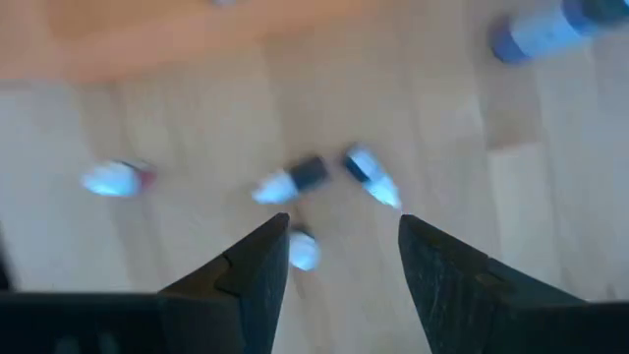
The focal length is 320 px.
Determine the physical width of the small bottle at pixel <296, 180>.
About 0.019 m.
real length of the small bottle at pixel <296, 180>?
About 0.049 m.
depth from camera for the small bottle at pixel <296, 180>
About 0.198 m.
